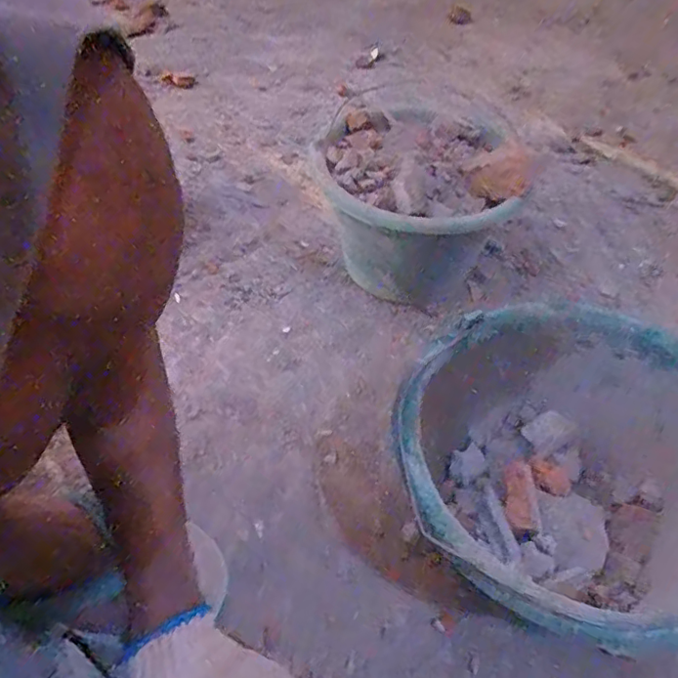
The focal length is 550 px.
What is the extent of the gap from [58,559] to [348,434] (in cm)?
27.8

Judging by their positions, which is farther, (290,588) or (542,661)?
(290,588)

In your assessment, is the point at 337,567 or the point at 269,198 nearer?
the point at 337,567

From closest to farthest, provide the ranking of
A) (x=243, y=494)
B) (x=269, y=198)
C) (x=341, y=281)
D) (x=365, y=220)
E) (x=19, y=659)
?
(x=19, y=659) → (x=243, y=494) → (x=365, y=220) → (x=341, y=281) → (x=269, y=198)

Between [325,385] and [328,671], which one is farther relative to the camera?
[325,385]

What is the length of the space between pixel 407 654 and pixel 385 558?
0.079 metres

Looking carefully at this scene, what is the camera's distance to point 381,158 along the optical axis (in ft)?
1.965

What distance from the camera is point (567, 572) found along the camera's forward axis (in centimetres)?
42.6

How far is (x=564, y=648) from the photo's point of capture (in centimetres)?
42.1

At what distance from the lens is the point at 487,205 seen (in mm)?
587

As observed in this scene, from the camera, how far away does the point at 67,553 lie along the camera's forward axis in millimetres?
441

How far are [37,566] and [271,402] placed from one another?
256mm

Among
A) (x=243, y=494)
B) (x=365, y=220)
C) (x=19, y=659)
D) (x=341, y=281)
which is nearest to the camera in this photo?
(x=19, y=659)

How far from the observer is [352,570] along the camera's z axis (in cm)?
48.1

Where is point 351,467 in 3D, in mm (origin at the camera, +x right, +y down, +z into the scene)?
(12, 127, 545)

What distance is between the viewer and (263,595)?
1.502ft

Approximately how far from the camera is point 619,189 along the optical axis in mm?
820

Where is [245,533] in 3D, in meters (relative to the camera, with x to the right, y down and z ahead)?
(-0.084, 0.176, 0.499)

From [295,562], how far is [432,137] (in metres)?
0.471

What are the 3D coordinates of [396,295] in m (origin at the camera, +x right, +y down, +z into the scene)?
(0.068, -0.052, 0.663)

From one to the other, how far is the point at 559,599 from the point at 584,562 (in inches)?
1.38

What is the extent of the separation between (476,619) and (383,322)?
1.092 ft

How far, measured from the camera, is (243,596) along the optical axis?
17.93 inches
